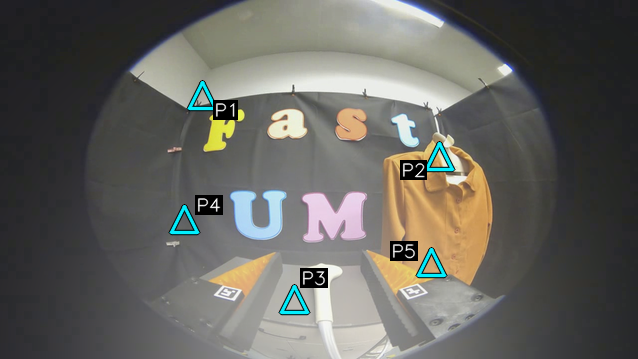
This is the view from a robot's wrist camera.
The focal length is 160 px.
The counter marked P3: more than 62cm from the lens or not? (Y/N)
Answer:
N
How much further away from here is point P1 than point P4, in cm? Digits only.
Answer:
14.5
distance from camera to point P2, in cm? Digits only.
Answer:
34.7
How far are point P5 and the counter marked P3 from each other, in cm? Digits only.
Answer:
36.4
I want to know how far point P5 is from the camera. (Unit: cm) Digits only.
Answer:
31.2
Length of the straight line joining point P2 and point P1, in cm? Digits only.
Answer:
166.4
